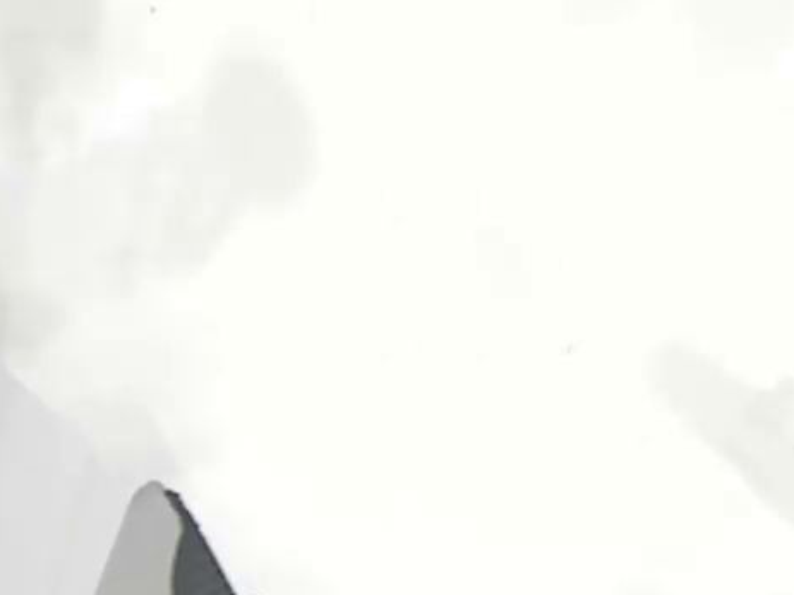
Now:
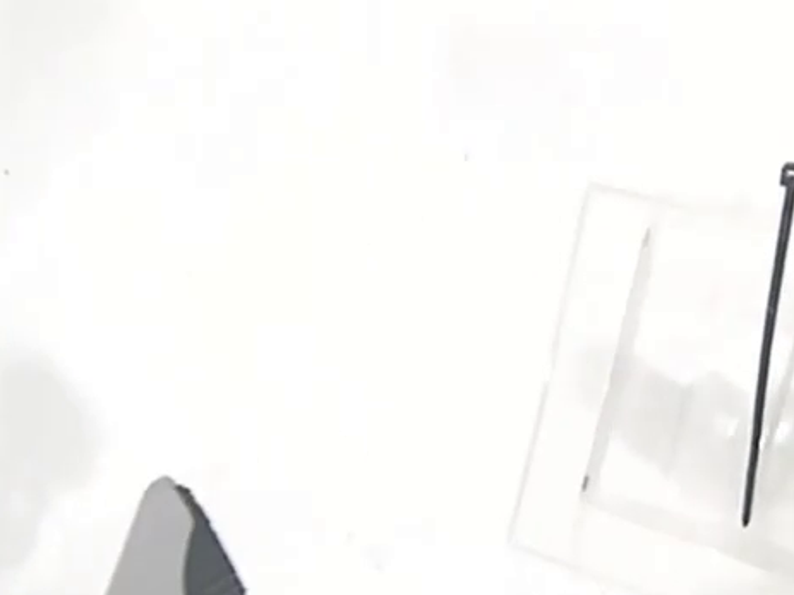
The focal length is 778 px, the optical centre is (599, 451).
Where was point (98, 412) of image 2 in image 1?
[324, 139]
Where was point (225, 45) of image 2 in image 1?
out of view
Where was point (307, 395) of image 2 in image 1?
[577, 189]
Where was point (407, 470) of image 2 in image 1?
[663, 299]
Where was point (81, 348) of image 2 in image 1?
[326, 64]
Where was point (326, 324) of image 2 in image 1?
[626, 120]
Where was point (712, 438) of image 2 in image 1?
out of view
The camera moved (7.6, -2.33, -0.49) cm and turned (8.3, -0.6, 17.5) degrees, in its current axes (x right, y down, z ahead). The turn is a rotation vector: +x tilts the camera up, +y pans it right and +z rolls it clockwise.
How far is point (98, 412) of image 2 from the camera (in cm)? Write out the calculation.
Same point in image 1: (324, 139)
Lens distortion: too large to triangulate
Depth ≈ 30.0 cm
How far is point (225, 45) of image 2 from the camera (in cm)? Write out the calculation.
Same point in image 1: out of view, so can't triangulate
Depth ≈ 25.2 cm
